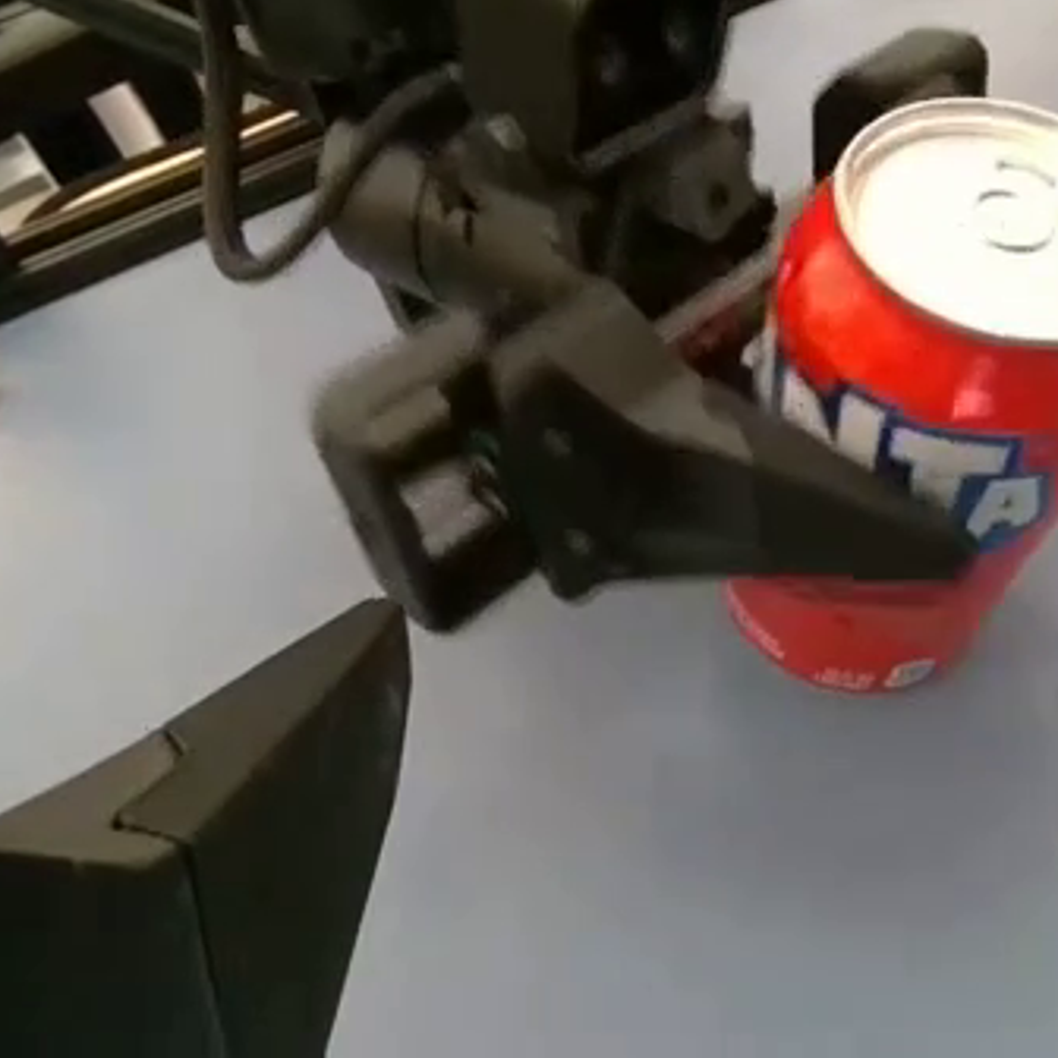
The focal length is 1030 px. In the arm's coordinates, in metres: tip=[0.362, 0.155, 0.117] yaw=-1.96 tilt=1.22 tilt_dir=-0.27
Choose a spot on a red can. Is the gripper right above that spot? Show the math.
Red can: at (961, 351)
Going straight down, the gripper lands at: (912, 1057)
Gap right in the image ~ 0.032 m
Gap up in the image ~ 0.053 m
Image right, in the arm's axes = (cos(yaw), sin(yaw)) = (cos(-1.96), sin(-1.96)) = (-0.379, -0.925)
Image up, in the arm's axes = (-sin(yaw), cos(yaw)) = (0.925, -0.379)
Move = gap right * image right + gap up * image up = 0.032 * (-0.379, -0.925) + 0.053 * (0.925, -0.379) = (0.037, -0.050) m
Goal = tip + move = (0.362, 0.155) + (0.037, -0.050) = (0.399, 0.105) m
Distance to move = sqrt(0.037**2 + (-0.050)**2) = 0.062 m
Lined up (within 0.02 m)? 0.062 >= 0.02, so no
